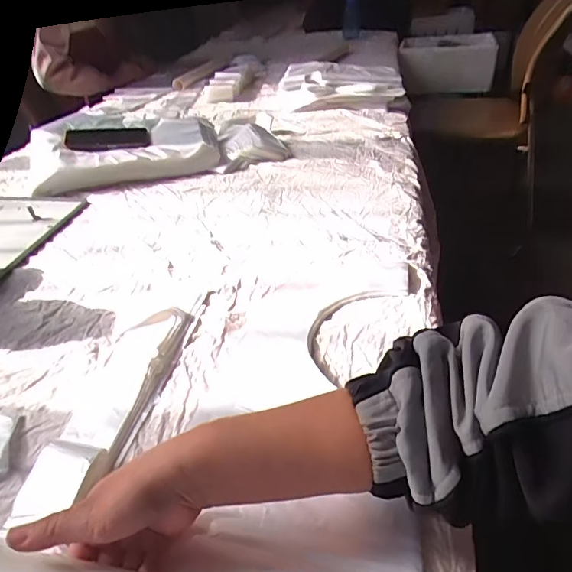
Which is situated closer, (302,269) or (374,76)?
(302,269)

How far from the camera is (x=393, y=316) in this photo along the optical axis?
52.9 centimetres

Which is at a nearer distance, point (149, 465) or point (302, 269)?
point (149, 465)

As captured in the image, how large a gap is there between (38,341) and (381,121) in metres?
0.866

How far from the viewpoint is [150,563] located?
12.64 inches

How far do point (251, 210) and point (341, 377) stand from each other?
15.02 inches

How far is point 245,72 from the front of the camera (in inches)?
58.84

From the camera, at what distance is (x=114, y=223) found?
772 millimetres

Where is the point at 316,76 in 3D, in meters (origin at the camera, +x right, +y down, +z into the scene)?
(0.078, -0.543, 1.182)

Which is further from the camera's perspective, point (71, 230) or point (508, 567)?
point (71, 230)

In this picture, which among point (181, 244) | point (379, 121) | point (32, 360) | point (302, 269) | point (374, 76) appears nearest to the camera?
point (32, 360)

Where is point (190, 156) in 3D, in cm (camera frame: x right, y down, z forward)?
(-18.7, -25.3, 88.7)

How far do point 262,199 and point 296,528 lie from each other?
1.848 feet

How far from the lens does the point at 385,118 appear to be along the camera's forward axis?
1096 mm

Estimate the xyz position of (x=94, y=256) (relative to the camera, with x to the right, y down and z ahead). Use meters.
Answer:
(-0.291, -0.045, 0.692)

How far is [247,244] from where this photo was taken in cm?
69.1

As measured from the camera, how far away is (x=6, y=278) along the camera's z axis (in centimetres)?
66.5

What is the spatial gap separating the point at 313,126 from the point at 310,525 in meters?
0.944

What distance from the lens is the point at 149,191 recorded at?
86.1 centimetres

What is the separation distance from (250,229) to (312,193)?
15.3cm

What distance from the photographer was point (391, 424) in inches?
11.34

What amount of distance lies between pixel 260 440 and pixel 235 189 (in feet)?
2.015

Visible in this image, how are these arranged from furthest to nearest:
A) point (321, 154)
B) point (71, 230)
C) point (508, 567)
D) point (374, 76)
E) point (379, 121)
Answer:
point (374, 76), point (379, 121), point (321, 154), point (71, 230), point (508, 567)
